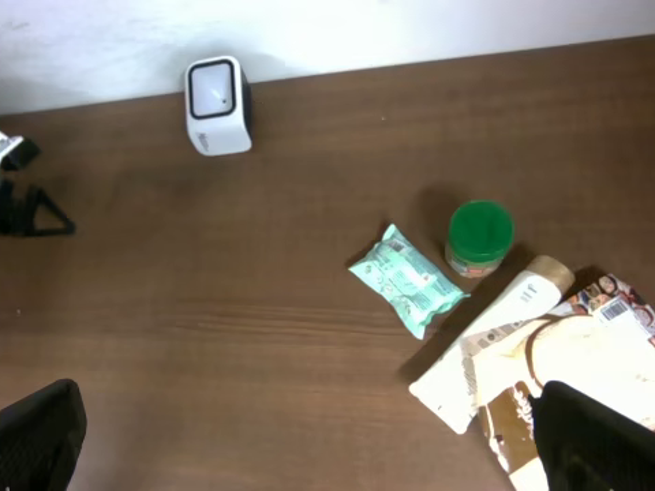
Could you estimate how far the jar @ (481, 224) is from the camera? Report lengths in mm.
Around 475 mm.
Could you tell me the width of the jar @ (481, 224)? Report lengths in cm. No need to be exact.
Around 6 cm.
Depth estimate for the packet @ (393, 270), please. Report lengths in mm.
Around 526 mm.
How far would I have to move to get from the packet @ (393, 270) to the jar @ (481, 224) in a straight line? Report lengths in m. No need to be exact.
Around 0.11 m.
